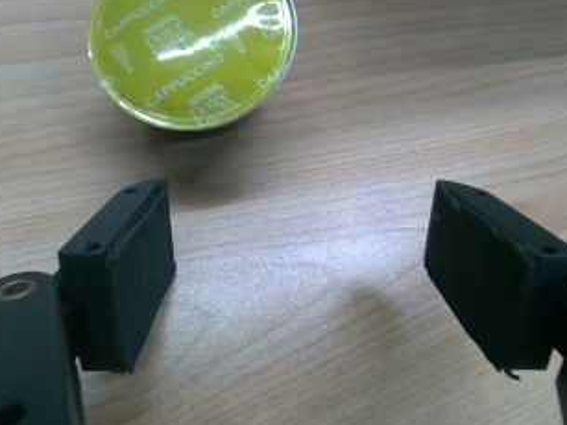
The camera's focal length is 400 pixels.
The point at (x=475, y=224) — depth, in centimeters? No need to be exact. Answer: Approximately 8 centimeters
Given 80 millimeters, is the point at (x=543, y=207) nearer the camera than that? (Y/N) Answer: N
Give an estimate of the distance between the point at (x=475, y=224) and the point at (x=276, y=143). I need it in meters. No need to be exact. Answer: Approximately 0.07 meters
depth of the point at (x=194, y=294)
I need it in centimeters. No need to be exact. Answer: Approximately 10 centimeters
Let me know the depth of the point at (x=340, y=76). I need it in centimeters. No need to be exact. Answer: Approximately 16 centimeters
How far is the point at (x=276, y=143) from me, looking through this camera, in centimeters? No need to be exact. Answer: Approximately 13 centimeters
